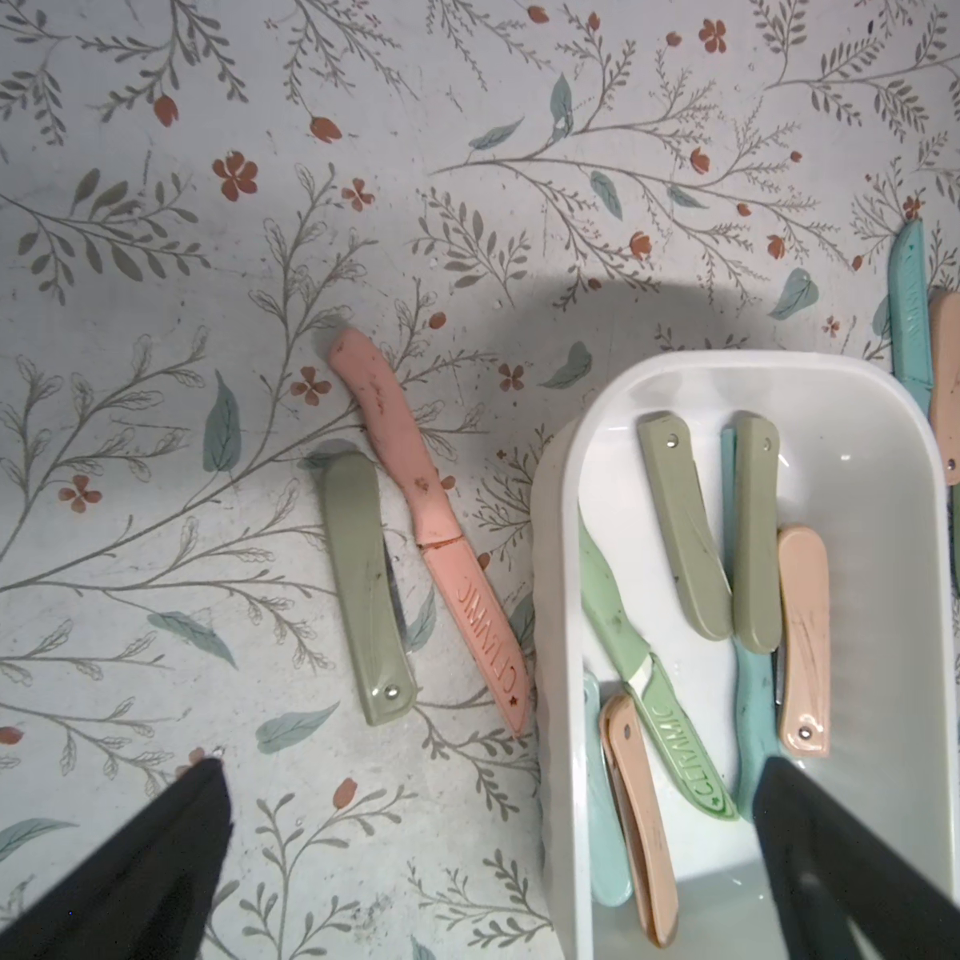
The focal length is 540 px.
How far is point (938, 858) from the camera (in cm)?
21.3
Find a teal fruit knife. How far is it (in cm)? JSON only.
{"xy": [908, 262], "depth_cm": 28.9}
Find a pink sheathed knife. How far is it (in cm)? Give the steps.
Position in the image: (364, 368)
Opposite edges: (344, 331), (528, 714)
Size in pixels = √((528 − 344)² + (714 − 331)²) = 425 px
Real size ≈ 16.5 cm
Depth = focal length × real size ÷ size in pixels = 540 × 16.5 ÷ 425 = 21.0 cm
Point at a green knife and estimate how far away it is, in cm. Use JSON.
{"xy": [630, 654], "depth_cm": 23.5}
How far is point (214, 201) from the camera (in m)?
0.204
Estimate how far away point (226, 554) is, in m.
0.203
